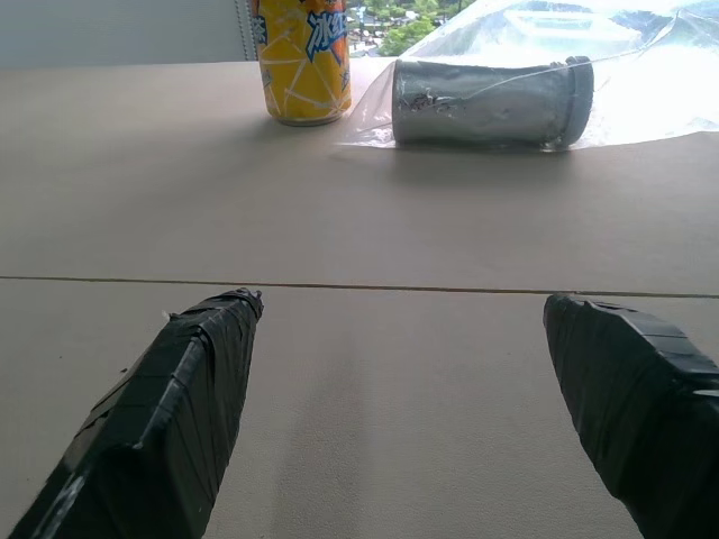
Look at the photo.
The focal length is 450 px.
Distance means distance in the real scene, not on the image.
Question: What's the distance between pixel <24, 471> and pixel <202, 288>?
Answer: 3.5 inches

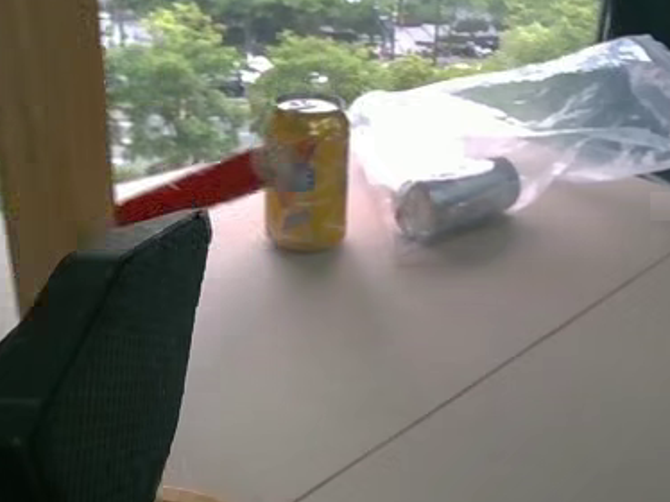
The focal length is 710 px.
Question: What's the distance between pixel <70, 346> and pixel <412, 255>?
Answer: 19.7 inches

